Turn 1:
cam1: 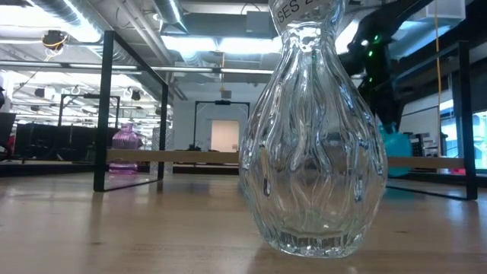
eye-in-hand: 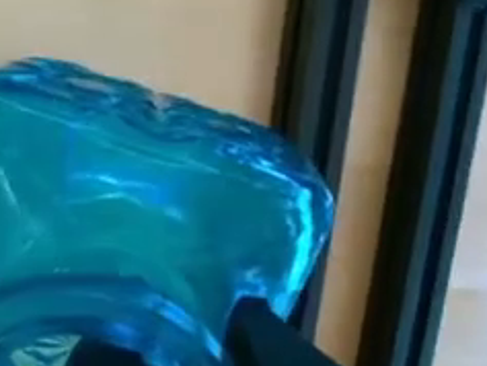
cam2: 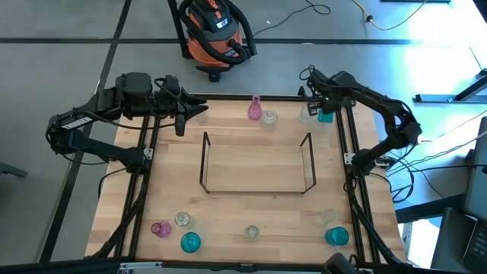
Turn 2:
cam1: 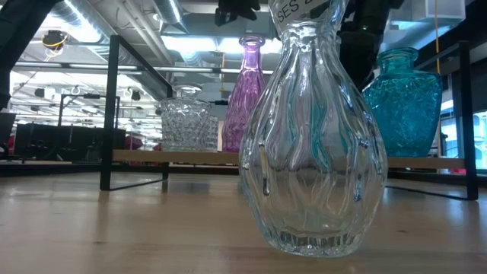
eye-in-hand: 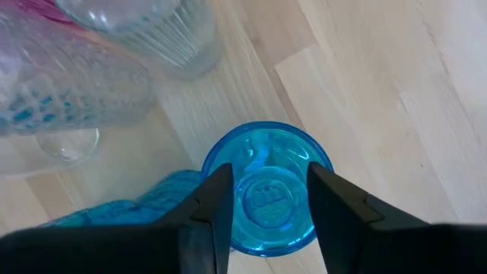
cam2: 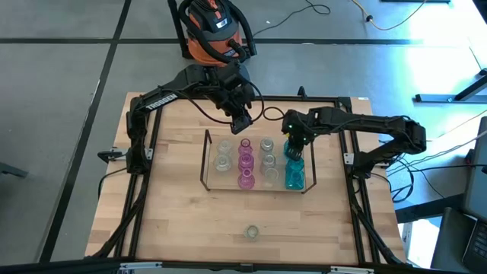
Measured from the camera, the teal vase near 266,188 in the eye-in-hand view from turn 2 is 4.9 inches away.
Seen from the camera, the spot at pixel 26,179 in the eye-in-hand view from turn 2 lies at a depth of 9.5 inches.
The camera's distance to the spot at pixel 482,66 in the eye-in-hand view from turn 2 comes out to 8.6 inches.
